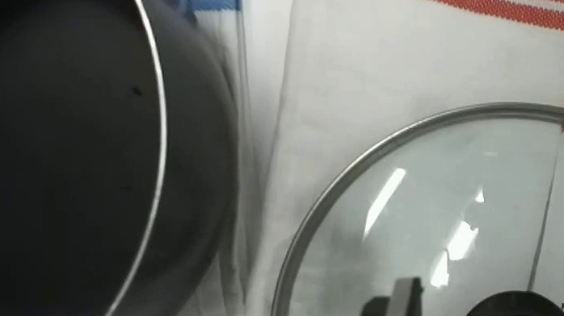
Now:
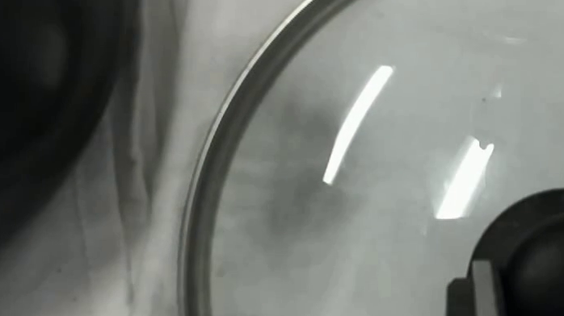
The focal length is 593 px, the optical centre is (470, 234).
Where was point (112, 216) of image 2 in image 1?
[219, 304]
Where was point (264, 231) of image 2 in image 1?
[320, 312]
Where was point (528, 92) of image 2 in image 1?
[491, 219]
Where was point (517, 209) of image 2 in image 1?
[481, 307]
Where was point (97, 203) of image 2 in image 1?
[210, 295]
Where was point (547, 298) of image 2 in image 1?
out of view
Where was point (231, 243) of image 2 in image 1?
out of view
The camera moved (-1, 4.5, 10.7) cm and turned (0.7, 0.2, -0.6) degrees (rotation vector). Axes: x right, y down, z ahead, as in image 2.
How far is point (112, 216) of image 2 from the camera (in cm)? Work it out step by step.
Same point in image 1: (219, 304)
Lens distortion: small
Without the rotation = (219, 304) rotated by (-0.7, -0.2, 0.6) degrees = (215, 309)
Disparity in x = 215 − 112 = 103 px
Pixels from centre = 215 − 470 = -255 px
Depth = (focal length × move right − pixels from centre × move ahead) ÷ disparity = (593 × (-1) − (-255) × 10.7) ÷ 103 = (-593 − (-2728.5)) ÷ 103 = 2135.5 ÷ 103 = 20.7 cm
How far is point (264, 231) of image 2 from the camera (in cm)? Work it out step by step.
Same point in image 1: (320, 312)
Lens distortion: small
Without the rotation = (320, 312) rotated by (-0.7, -0.2, 0.6) degrees = (317, 318)
Disparity in y = 318 − 231 = 87 px
Pixels from centre = 318 − 234 = 84 px
Depth = (focal length × move down − pixels from centre × move ahead) ÷ disparity = (593 × 4.5 − 84 × 10.7) ÷ 87 = (2668.5 − 898.8) ÷ 87 = 1769.7 ÷ 87 = 20.3 cm
